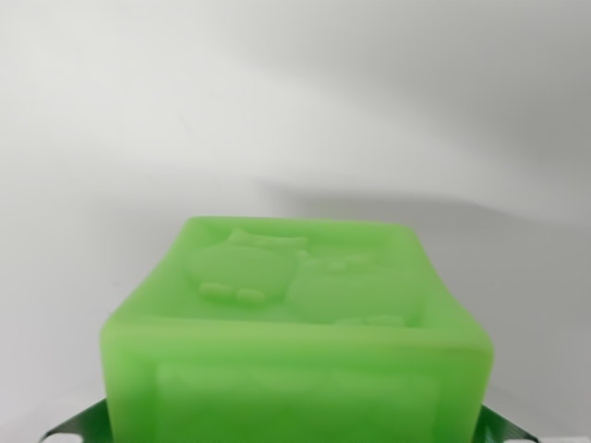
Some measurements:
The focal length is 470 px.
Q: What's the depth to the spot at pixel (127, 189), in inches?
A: I'd estimate 5.7 inches.
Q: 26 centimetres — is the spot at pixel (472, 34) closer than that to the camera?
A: yep
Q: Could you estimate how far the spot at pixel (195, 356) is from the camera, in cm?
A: Depth: 6.7 centimetres.
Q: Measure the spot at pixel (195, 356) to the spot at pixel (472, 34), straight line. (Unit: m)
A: Looks like 0.115 metres.
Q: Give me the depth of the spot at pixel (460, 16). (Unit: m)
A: 0.130 metres from the camera.
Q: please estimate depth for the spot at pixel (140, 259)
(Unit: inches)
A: Roughly 5.9 inches.
